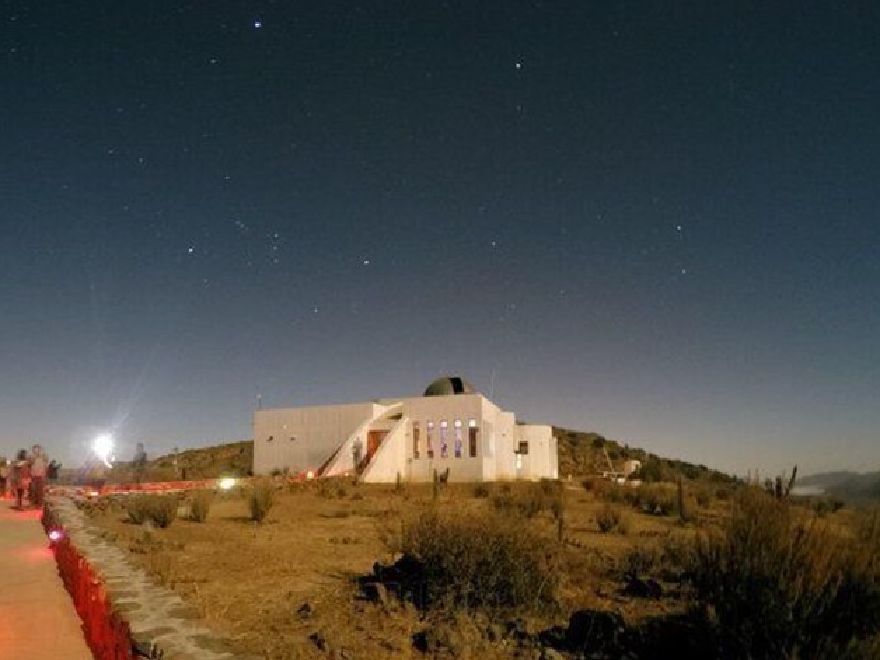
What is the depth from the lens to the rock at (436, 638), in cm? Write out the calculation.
Edges: (411, 638), (461, 642)
Real size parallel to the image plane ≈ 36.3 cm
Size in the image = √((461 − 411)² + (642 − 638)²) = 50 px
Focal length ≈ 610 px
Depth = focal length × real size ÷ size in the image = 610 × 36.3 ÷ 50 = 442.9 cm
